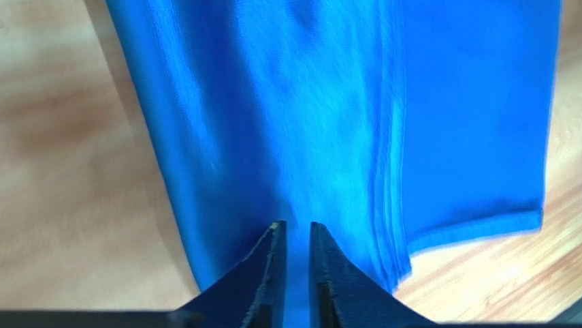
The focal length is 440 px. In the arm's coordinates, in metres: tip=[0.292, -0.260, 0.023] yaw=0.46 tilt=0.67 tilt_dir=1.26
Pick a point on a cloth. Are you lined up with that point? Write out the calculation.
Cloth: pixel (340, 50)
Going straight down, the gripper lands at: (283, 221)
Offset right in the image ≈ 0.019 m
Offset up in the image ≈ 0.057 m
Image right, in the arm's axes = (cos(yaw), sin(yaw)) = (cos(0.46), sin(0.46)) = (0.896, 0.444)
Image up, in the arm's axes = (-sin(yaw), cos(yaw)) = (-0.444, 0.896)
Move = offset right × image right + offset up × image up = 0.019 × (0.896, 0.444) + 0.057 × (-0.444, 0.896) = (-0.008, 0.060) m
New position = tip + move = (0.292, -0.260) + (-0.008, 0.060) = (0.284, -0.200) m
Length of the move = √((-0.008)² + 0.060²) = 0.061 m
Lined up (within 0.02 m)? 0.061 ≥ 0.02, so no
